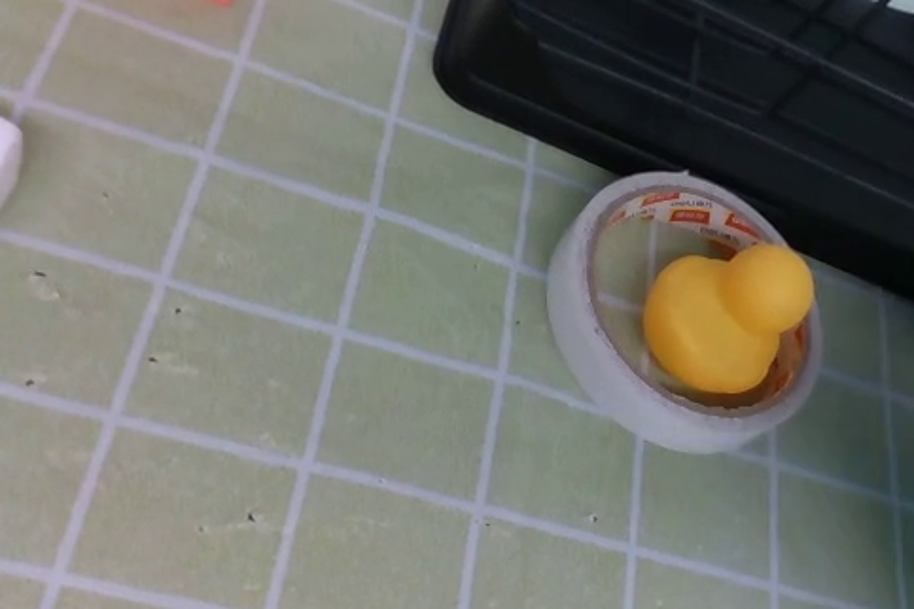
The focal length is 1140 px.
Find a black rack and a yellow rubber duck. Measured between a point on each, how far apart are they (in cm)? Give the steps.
Black rack: pixel (640, 19), depth ≈ 41.0 cm
Yellow rubber duck: pixel (716, 318), depth ≈ 35.4 cm
Difference across the image ≈ 10.7 cm
Depth difference = 41.0 − 35.4 = 5.6 cm
Distance = √(difference across the image² + depth difference²) = √(10.7² + 5.6²) = 12.1 cm
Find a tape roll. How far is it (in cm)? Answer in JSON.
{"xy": [623, 382], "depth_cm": 33.7}
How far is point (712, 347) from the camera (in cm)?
35.2
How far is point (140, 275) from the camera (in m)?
0.30
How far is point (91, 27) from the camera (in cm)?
33.7
